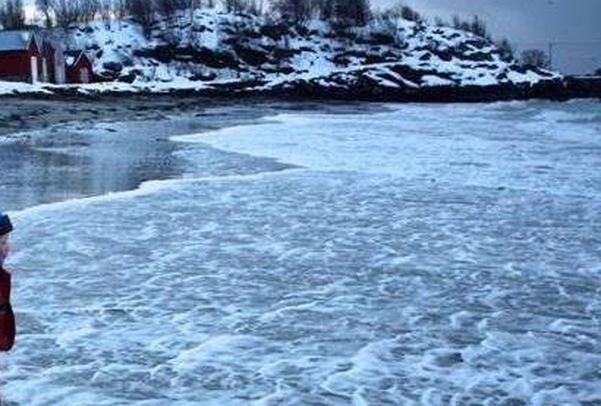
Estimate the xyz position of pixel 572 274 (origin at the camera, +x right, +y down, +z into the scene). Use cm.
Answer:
(299, 79, 933)

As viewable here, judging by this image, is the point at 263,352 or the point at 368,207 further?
the point at 368,207

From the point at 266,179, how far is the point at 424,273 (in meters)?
8.30

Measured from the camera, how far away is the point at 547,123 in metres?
41.6

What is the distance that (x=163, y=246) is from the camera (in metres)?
10.5

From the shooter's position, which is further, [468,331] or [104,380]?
[468,331]

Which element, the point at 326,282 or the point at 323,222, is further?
the point at 323,222

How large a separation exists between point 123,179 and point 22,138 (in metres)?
11.4

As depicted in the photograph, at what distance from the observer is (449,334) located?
7084 mm

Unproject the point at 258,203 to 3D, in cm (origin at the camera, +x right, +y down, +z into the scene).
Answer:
(-70, 0, 1419)

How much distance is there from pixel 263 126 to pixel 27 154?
1407 centimetres

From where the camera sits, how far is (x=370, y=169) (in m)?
19.6

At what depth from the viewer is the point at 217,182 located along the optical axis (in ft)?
54.8

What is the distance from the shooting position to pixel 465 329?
7.26m

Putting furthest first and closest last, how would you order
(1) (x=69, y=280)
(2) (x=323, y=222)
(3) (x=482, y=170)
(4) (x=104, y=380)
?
(3) (x=482, y=170) > (2) (x=323, y=222) > (1) (x=69, y=280) > (4) (x=104, y=380)

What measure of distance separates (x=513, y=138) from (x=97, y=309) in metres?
25.4

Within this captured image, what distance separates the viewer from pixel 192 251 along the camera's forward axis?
33.7 ft

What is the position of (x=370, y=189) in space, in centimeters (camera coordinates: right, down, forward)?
(131, -25, 1602)

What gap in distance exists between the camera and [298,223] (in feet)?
40.3

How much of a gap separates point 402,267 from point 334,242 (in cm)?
159

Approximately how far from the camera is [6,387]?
5.58m

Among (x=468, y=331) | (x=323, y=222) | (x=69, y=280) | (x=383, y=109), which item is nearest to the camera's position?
(x=468, y=331)

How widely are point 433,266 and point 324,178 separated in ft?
26.9
